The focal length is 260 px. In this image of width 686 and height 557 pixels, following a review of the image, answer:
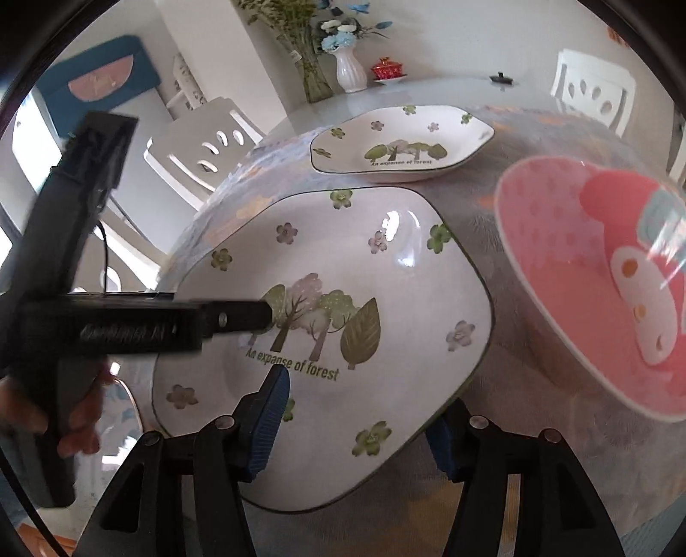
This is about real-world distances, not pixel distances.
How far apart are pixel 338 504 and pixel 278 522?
1.32 inches

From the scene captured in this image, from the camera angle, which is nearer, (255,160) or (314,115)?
(255,160)

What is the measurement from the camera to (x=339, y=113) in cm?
46.9

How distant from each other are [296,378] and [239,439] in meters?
0.06

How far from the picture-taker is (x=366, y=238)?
0.520 ft

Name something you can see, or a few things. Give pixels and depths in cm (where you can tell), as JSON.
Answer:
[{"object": "red lidded dish", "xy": [386, 71]}, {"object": "pink bowl", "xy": [600, 291]}, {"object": "large white forest-print plate", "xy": [343, 325], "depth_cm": 13.9}]

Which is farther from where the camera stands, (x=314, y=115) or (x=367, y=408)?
(x=314, y=115)

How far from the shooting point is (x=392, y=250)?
0.481 feet

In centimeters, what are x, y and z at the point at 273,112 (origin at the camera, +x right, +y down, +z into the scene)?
(-21.8, -58.6, 63.1)

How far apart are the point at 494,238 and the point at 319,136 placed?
0.23m

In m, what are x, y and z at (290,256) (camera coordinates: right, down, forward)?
(-0.037, -0.032, 0.177)

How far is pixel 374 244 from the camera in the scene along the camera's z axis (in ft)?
0.51

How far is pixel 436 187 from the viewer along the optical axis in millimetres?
201

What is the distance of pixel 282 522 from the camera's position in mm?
92

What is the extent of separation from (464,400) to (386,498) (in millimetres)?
56

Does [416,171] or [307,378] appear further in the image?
[416,171]

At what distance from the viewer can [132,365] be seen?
0.19 meters

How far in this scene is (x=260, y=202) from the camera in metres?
0.28
